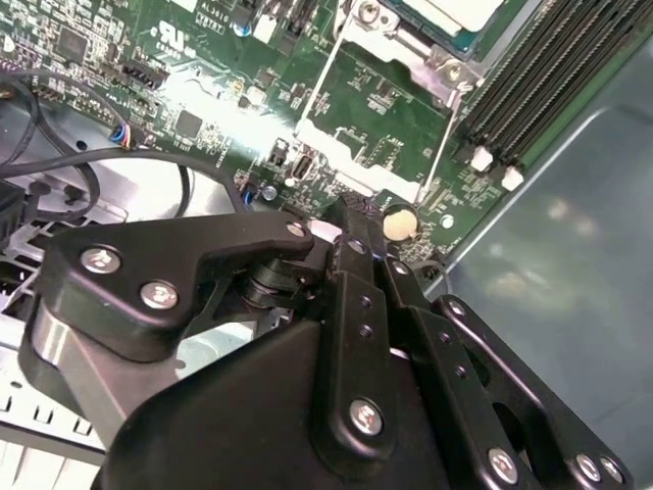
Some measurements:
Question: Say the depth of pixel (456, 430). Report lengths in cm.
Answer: About 7.1cm.

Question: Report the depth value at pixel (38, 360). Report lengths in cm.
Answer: About 7.2cm.

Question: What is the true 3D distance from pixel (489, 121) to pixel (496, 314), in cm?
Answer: About 9.4cm.

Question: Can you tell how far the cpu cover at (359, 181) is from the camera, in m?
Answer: About 0.164m.

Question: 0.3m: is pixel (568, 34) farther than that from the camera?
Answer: Nope.

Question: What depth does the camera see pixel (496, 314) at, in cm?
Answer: About 19.4cm.

